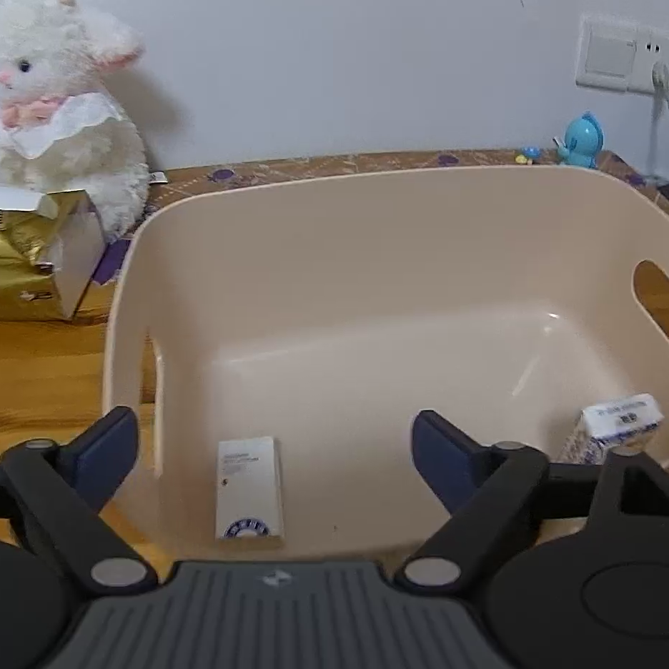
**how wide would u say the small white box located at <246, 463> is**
Around 3.2cm.

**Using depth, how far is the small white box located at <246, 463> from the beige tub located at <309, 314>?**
Around 11.2cm.

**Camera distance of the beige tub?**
Around 34.5cm.

